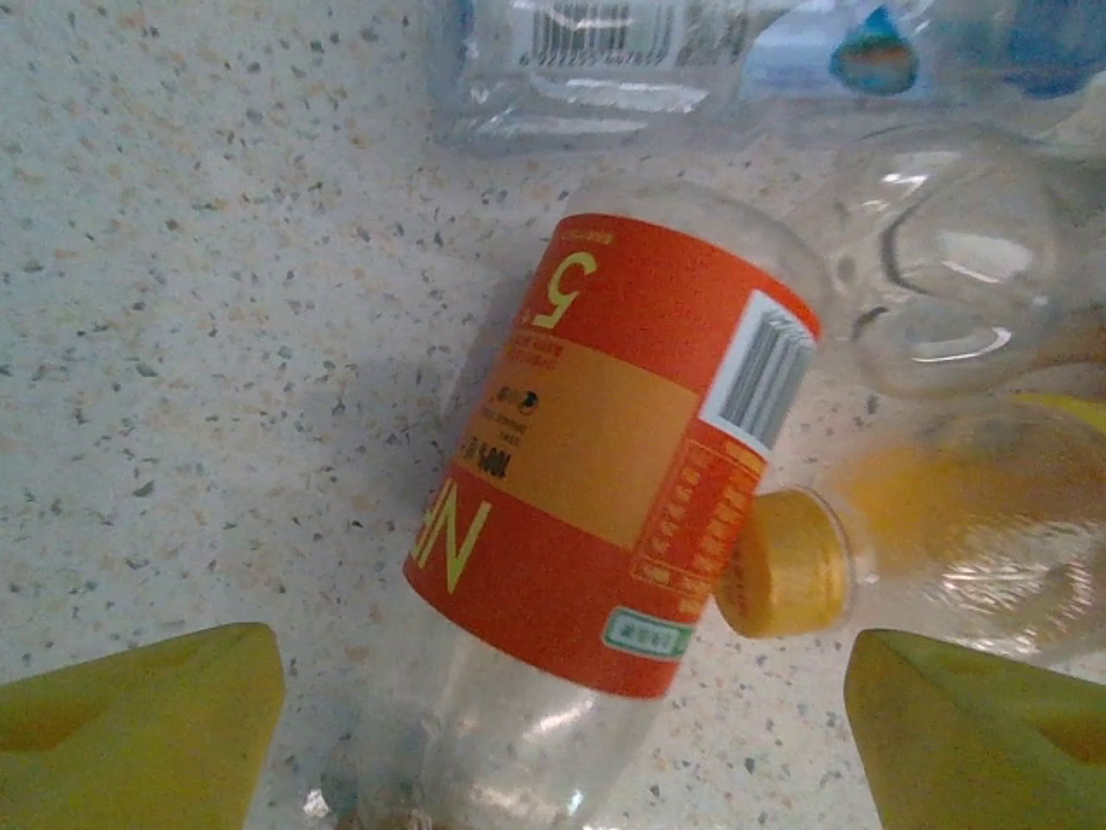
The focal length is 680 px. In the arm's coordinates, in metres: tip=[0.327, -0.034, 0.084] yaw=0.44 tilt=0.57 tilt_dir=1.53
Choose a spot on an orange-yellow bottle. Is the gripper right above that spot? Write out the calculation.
Orange-yellow bottle: pixel (958, 531)
Spot straight below the gripper: (534, 628)
Error right in the image ≈ 0.099 m
Error up in the image ≈ 0.010 m
Image right, in the arm's axes = (cos(yaw), sin(yaw)) = (cos(0.44), sin(0.44)) = (0.905, 0.426)
Image up, in the arm's axes = (-sin(yaw), cos(yaw)) = (-0.426, 0.905)
Move = error right · image right + error up · image up = 0.099 · (0.905, 0.426) + 0.010 · (-0.426, 0.905) = (0.085, 0.051) m
Goal = tip + move = (0.327, -0.034) + (0.085, 0.051) = (0.412, 0.017) m
Distance to move = √(0.085² + 0.051²) = 0.099 m
Lined up (within 0.02 m)? 0.099 ≥ 0.02, so no
